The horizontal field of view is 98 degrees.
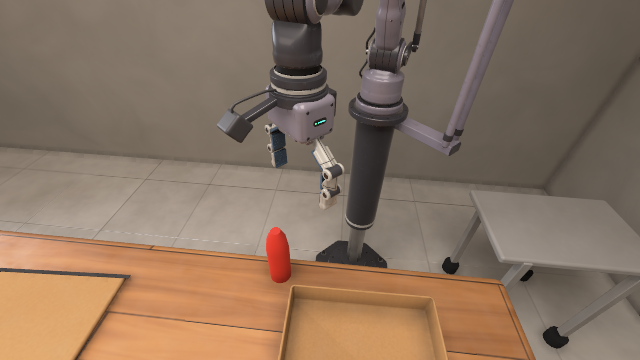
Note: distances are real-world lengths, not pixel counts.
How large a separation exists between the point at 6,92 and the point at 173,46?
1.297m

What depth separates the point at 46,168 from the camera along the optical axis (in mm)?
1974

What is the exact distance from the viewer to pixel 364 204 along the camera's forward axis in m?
0.976

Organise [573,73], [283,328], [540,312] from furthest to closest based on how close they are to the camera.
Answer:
1. [573,73]
2. [540,312]
3. [283,328]

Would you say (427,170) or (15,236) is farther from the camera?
(427,170)

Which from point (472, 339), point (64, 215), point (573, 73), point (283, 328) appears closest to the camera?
point (283, 328)

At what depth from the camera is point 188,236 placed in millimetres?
1548

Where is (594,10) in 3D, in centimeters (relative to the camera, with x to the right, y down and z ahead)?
(122.6, -75.7, 125.2)

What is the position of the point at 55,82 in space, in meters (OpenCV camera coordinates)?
(-1.656, -0.610, 1.755)

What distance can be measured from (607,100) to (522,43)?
0.612 meters

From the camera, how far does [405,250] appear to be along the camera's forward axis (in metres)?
1.505

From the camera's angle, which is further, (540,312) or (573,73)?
(573,73)

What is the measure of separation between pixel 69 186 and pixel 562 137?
3092 mm

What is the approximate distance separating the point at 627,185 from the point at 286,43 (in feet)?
6.161

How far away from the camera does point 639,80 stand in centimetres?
134.2

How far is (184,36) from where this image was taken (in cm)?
149.9

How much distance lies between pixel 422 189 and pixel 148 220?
5.620 feet

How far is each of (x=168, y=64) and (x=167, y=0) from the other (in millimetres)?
332

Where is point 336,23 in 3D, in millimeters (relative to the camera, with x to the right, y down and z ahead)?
(82, -775, 1387)

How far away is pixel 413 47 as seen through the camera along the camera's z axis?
70.8cm

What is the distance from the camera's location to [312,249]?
4.917 ft

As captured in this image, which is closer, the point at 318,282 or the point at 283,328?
the point at 283,328

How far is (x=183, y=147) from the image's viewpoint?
1986 mm
